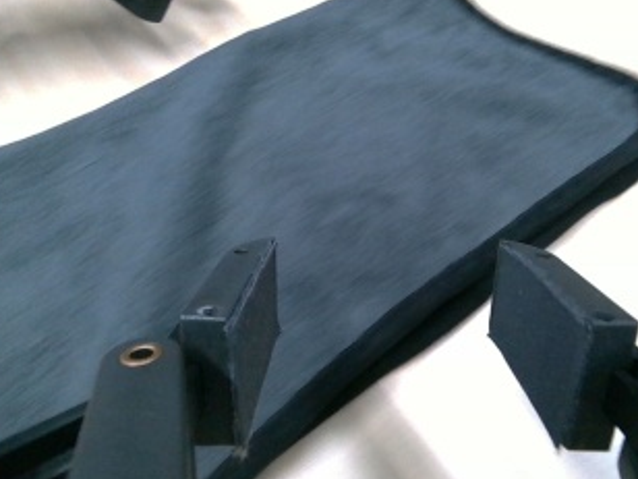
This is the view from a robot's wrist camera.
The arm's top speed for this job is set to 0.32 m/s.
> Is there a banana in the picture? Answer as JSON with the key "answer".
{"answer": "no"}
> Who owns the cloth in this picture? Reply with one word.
Unknown
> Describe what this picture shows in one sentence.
A dark blue-grey cloth lies on a bright, pale surface, with the dark jaws of a gripper in the foreground.
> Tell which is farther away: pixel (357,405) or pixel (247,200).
Pixel (247,200)
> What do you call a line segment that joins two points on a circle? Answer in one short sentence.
It is called a chord.
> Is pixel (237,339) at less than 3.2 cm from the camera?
Nope
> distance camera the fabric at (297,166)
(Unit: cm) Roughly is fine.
19 cm
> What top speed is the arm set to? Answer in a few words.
0.32 m/s
